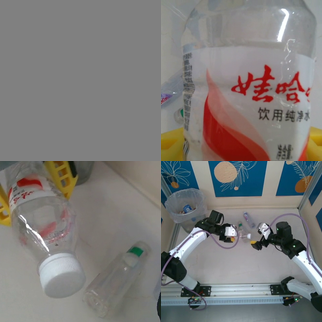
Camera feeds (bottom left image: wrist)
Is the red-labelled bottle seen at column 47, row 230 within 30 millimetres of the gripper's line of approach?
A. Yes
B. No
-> A
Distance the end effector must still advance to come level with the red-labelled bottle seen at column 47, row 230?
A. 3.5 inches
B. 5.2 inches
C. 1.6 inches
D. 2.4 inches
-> D
